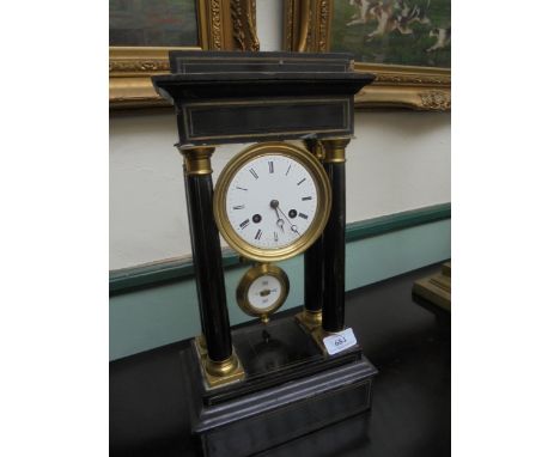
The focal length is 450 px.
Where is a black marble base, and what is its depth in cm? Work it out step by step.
Pixel: (271, 359)
Edges: (194, 378), (359, 347)
Size in pixels = √((359 - 194)² + (378 - 347)²) = 168 px
Actual size ≈ 17.6 cm
Depth = focal length × actual size / size in pixels = 450 × 17.6 / 168 = 47.1 cm
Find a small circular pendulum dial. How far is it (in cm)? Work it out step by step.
Pixel: (262, 291)
Edges: (247, 312), (279, 268)
Size in pixels = √((279 - 247)² + (312 - 268)²) = 54 px
Actual size ≈ 5.6 cm
Depth = focal length × actual size / size in pixels = 450 × 5.6 / 54 = 46.7 cm
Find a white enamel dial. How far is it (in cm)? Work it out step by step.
Pixel: (272, 201)
Edges: (237, 250), (306, 150)
Size in pixels = √((306 - 237)² + (250 - 150)²) = 121 px
Actual size ≈ 11.4 cm
Depth = focal length × actual size / size in pixels = 450 × 11.4 / 121 = 42.4 cm
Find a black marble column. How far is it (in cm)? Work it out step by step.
Pixel: (206, 253)
Edges: (194, 150), (220, 360)
Size in pixels = √((220 - 194)² + (360 - 150)²) = 212 px
Actual size ≈ 19.5 cm
Depth = focal length × actual size / size in pixels = 450 × 19.5 / 212 = 41.4 cm
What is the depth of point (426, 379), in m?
0.52
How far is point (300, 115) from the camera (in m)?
0.40
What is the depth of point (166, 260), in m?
0.58
